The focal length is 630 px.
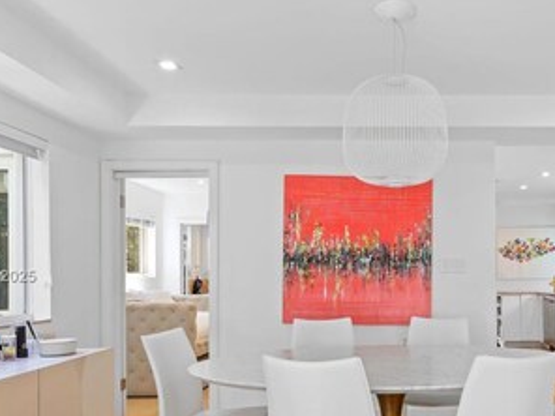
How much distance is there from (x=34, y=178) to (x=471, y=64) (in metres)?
3.02

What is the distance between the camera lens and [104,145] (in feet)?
17.8

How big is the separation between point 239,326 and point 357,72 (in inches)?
87.9

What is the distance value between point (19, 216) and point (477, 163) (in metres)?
3.31

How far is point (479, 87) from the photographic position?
14.1 feet

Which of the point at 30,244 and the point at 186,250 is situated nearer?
the point at 30,244

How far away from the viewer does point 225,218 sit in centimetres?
520

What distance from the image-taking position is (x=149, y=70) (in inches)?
172

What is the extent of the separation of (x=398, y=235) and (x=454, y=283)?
23.6 inches

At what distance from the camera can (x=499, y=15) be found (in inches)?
123

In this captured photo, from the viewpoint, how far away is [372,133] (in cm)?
342

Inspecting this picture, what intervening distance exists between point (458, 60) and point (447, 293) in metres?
1.91

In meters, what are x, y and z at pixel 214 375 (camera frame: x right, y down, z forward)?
(-0.25, 0.69, 2.61)

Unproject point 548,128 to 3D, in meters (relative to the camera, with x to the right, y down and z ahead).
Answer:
(1.99, -0.60, 4.44)

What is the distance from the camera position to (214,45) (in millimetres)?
3838

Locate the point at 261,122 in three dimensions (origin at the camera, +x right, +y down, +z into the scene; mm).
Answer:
(-88, -609, 4787)

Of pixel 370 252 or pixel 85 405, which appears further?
pixel 370 252

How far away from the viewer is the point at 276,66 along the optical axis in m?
4.12

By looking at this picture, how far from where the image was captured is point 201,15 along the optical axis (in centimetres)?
341

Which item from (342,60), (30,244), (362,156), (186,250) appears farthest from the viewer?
(186,250)

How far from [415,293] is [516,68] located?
191cm

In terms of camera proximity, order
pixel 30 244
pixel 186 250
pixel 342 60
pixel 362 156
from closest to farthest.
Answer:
pixel 362 156 < pixel 342 60 < pixel 30 244 < pixel 186 250
